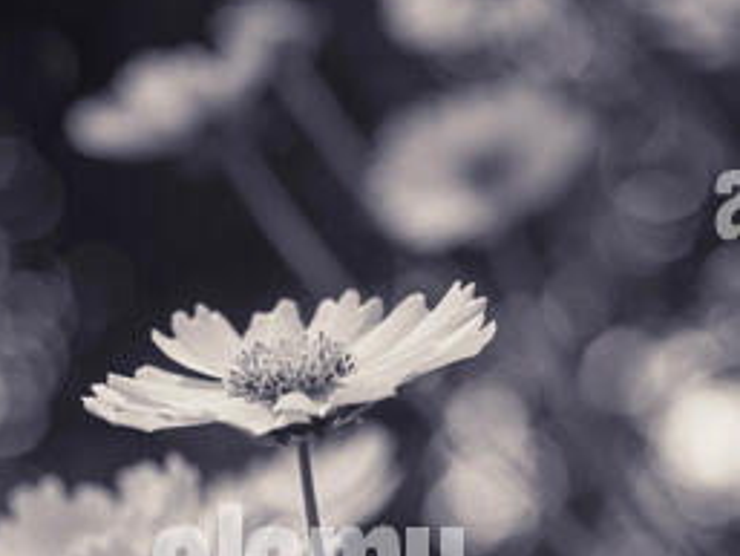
> The flower center disc at x=289, y=367, length end to end? In millimeters, please.
15 mm
> Estimate the actual length of the daisy-like flower at x=292, y=364. In millimeters, please.
49 mm
> what depth is the daisy-like flower at x=292, y=364 at
In millimeters, please.
285 mm
